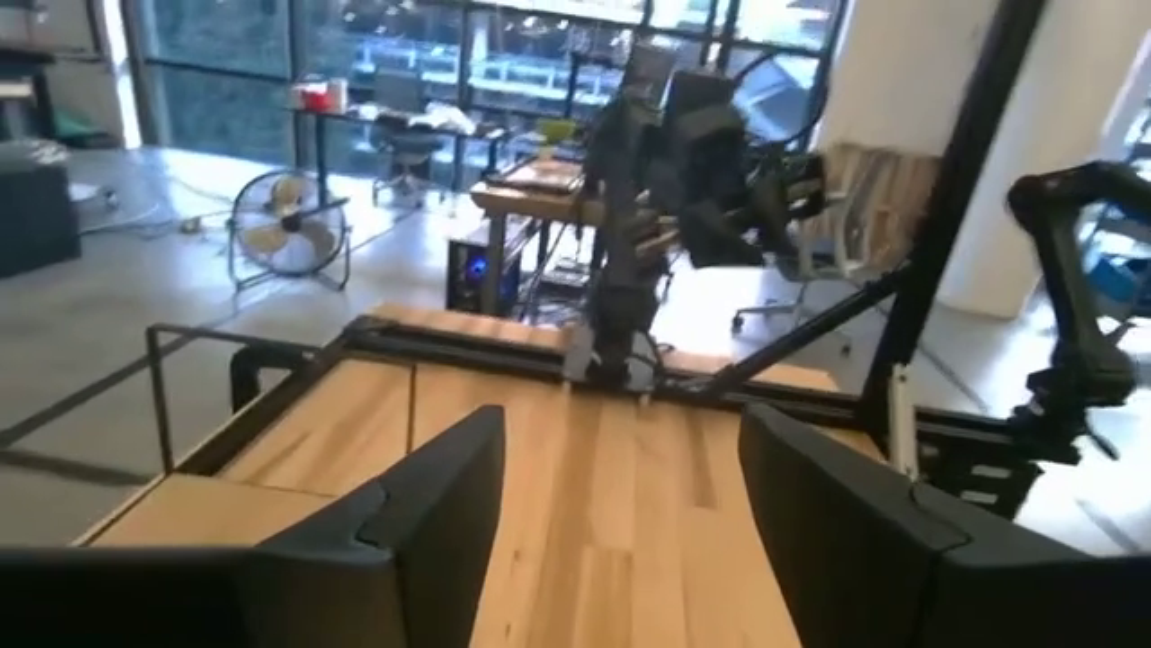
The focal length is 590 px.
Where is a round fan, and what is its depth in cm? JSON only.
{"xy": [290, 231], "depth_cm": 338.2}
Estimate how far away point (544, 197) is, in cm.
215.3
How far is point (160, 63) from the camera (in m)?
4.360
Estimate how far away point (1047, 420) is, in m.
0.807
